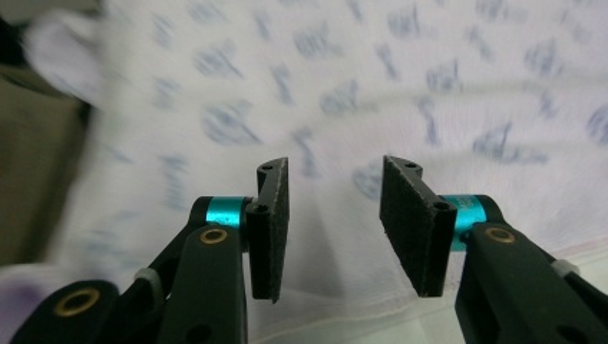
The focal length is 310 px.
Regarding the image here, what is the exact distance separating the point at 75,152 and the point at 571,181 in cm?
30.6

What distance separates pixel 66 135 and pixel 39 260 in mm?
91

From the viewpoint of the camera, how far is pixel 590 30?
0.183 metres

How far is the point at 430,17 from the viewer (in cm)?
19.4

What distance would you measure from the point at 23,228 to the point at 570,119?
1.024 ft

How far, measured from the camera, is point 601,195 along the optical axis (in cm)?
13.3

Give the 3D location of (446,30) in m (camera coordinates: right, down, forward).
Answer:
(0.087, -0.086, 0.188)

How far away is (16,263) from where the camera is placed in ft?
0.606

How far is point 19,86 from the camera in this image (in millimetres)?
237

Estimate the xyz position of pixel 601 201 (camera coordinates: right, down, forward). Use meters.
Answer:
(0.127, 0.012, 0.132)

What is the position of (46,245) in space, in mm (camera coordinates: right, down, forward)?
(-165, 47, 199)

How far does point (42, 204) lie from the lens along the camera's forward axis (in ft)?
0.662

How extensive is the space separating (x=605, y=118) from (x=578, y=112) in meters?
0.012

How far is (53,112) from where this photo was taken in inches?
9.15

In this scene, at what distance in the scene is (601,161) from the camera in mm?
140

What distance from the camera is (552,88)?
0.164 meters
